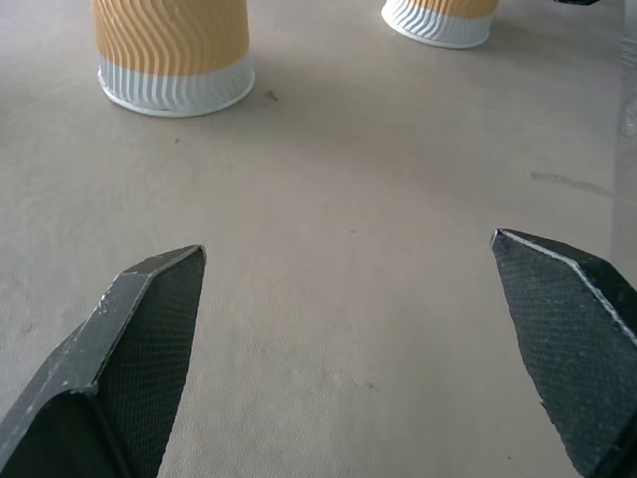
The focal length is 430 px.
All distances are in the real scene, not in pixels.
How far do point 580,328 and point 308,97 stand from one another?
0.17 metres

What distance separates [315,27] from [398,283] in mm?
185

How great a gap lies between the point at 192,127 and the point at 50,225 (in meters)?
0.07

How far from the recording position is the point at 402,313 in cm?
13.3

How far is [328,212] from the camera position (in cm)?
15.8

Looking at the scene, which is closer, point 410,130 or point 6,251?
point 6,251

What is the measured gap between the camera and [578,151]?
0.21 m

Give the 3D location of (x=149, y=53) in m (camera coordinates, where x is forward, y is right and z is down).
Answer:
(0.169, -0.069, -0.075)

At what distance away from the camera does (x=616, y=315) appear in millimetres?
64

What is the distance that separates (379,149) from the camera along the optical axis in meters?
0.19

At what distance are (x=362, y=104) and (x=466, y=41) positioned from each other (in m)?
0.11

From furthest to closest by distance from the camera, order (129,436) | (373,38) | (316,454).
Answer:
(373,38) → (316,454) → (129,436)

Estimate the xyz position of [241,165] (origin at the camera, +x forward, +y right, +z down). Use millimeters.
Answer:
(167, -30, -29)

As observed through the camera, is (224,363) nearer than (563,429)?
No

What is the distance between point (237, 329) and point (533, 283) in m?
0.08

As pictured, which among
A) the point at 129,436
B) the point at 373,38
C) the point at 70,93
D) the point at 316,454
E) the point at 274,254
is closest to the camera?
the point at 129,436

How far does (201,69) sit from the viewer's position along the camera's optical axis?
0.589ft

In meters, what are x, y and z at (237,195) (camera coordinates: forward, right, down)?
(0.157, -0.030, -0.016)

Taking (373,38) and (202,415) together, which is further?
(373,38)

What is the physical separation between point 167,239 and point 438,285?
91 mm

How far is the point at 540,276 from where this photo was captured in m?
0.08

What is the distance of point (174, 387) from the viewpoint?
0.262 feet

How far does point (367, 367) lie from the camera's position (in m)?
0.12
